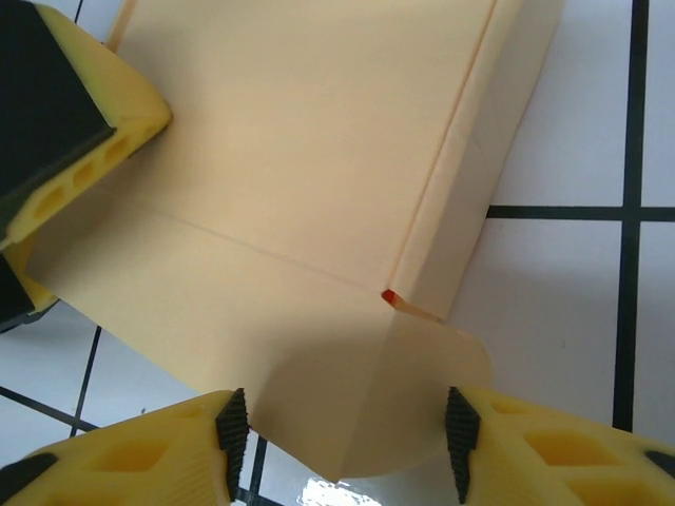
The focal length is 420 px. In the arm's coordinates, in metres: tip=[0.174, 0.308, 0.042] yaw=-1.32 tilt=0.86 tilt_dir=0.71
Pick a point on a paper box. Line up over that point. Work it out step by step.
Paper box: at (317, 181)
Where the gripper would land: (346, 411)
Gap right in the image: about -0.002 m
Gap up in the image: about 0.054 m
Image right, in the arm's axes = (cos(yaw), sin(yaw)) = (cos(-1.32), sin(-1.32)) = (0.248, -0.969)
Image up, in the arm's axes = (-sin(yaw), cos(yaw)) = (0.969, 0.248)
Move = gap right * image right + gap up * image up = -0.002 * (0.248, -0.969) + 0.054 * (0.969, 0.248) = (0.052, 0.015) m
Goal = tip + move = (0.174, 0.308) + (0.052, 0.015) = (0.226, 0.323) m
Length of the move = sqrt(0.052^2 + 0.015^2) = 0.054 m
Lined up before moving (within 0.02 m)? 0.054 >= 0.02, so no
